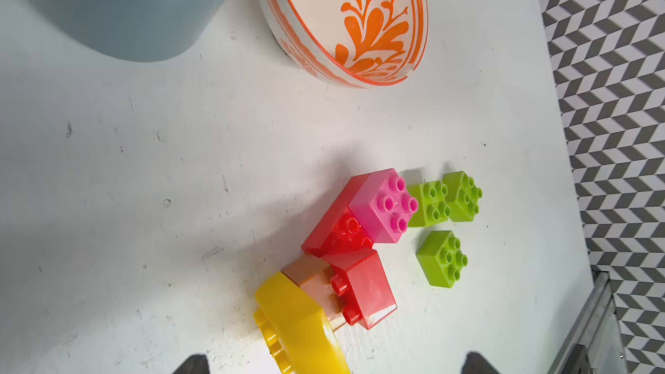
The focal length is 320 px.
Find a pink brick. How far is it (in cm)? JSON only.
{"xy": [382, 205], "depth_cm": 18.9}
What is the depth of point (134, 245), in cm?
14.7
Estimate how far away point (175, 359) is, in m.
0.151
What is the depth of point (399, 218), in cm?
19.4
